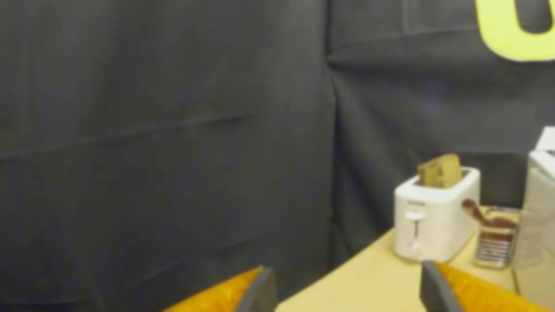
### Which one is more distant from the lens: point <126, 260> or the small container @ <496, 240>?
Point <126, 260> is the farther one.

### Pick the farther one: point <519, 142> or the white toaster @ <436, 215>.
The more distant is point <519, 142>.

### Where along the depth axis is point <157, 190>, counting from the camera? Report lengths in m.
0.688 meters or so.

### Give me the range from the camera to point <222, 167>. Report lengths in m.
0.781 meters, roughly.

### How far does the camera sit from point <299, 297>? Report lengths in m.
About 0.512 meters.

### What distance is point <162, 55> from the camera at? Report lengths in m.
It's about 0.668 meters away.

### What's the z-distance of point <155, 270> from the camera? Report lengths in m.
It's 0.678 meters away.

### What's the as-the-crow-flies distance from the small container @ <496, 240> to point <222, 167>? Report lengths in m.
Estimated: 0.649 meters.

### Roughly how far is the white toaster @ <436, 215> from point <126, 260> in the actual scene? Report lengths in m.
Estimated: 0.681 meters.

